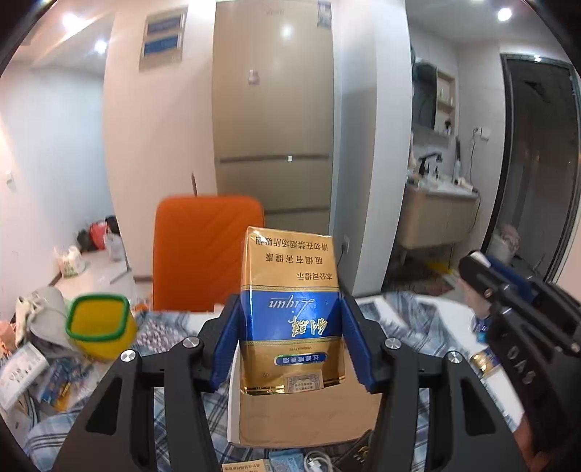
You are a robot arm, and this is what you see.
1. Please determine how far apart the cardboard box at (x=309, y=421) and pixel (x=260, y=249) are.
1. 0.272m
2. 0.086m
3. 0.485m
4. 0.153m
1
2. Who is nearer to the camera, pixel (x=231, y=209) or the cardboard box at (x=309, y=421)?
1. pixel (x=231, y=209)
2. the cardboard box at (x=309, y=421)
2
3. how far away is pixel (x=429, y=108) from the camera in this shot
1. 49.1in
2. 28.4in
1
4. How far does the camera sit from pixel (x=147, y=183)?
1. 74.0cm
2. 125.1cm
2
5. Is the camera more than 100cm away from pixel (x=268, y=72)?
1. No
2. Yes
1
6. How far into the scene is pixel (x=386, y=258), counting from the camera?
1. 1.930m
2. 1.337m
2
